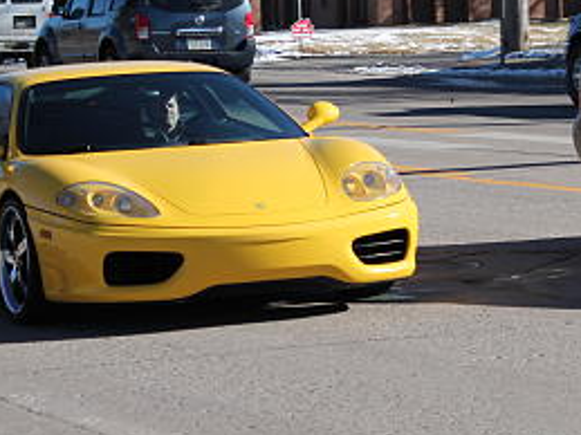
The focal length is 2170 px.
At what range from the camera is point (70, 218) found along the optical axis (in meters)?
10.1

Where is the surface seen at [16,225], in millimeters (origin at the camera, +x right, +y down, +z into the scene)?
(-1333, 39, 10534)

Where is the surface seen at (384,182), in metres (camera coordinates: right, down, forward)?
(0.46, -0.17, 10.64)

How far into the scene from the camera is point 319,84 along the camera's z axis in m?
34.3

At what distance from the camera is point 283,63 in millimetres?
44289

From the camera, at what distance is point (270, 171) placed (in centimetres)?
1047

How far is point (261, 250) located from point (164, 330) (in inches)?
27.7

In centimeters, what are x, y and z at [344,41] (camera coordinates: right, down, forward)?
(129, -422, 5218)

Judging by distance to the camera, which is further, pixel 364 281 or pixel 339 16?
pixel 339 16

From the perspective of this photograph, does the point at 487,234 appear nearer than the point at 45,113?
No

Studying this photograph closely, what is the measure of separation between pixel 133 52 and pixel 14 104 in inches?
723

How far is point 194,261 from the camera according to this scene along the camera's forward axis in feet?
32.7

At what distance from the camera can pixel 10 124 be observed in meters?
11.1

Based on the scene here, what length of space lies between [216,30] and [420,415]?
21.6 metres

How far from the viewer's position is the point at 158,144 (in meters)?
11.0

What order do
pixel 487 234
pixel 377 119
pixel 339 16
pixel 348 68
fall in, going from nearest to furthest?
pixel 487 234 → pixel 377 119 → pixel 348 68 → pixel 339 16

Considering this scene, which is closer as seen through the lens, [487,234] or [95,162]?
[95,162]

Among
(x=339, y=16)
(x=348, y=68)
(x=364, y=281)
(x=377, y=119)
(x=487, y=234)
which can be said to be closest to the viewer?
(x=364, y=281)

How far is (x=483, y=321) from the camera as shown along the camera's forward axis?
34.0 feet

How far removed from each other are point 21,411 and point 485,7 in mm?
54142

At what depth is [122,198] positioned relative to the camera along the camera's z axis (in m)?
10.1

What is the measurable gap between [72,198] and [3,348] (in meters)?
0.78

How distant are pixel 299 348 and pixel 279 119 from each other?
1923 mm
